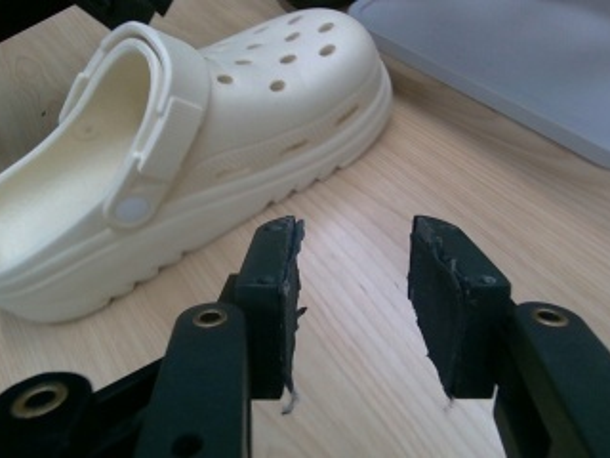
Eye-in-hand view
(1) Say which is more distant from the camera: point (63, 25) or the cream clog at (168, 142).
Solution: point (63, 25)
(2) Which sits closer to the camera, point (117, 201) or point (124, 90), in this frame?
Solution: point (117, 201)
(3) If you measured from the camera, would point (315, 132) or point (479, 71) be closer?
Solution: point (315, 132)
